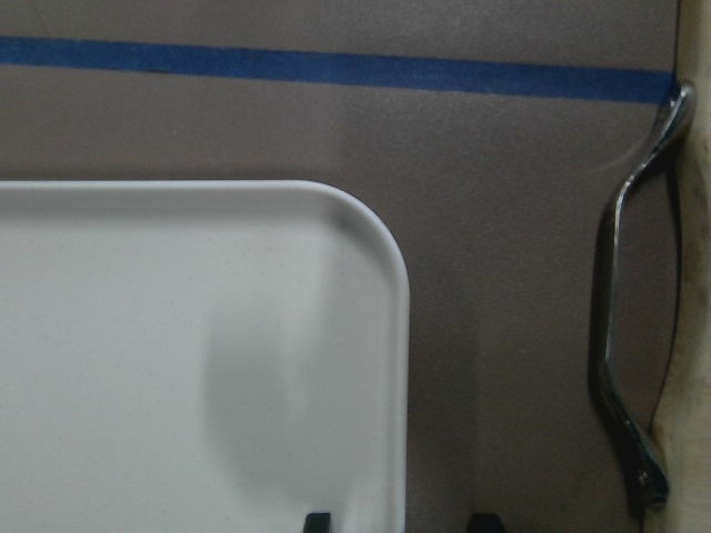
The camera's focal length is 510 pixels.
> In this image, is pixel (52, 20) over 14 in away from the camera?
No
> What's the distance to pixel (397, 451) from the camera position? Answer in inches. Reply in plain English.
6.0 in or so.
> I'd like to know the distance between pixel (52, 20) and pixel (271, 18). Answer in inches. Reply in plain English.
Just about 3.0 in.
